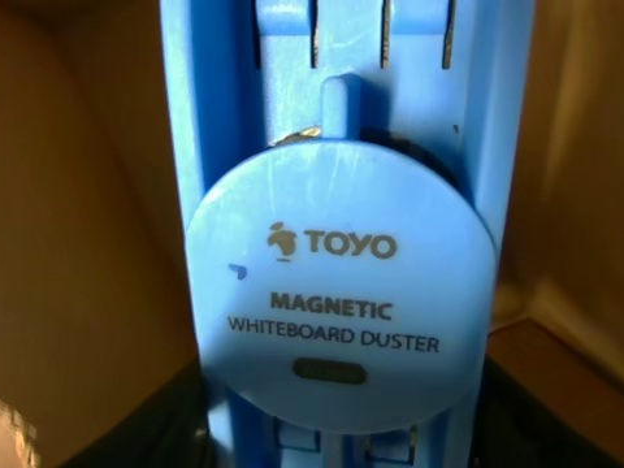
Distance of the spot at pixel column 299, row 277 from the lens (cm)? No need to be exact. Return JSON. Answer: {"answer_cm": 7}
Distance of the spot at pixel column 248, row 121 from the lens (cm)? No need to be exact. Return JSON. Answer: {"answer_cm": 8}
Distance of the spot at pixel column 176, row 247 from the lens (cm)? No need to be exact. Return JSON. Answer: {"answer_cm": 17}
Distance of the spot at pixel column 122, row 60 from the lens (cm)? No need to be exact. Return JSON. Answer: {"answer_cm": 16}
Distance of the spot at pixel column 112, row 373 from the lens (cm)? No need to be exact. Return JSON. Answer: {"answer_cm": 11}
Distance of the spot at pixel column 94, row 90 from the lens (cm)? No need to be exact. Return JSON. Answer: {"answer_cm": 16}
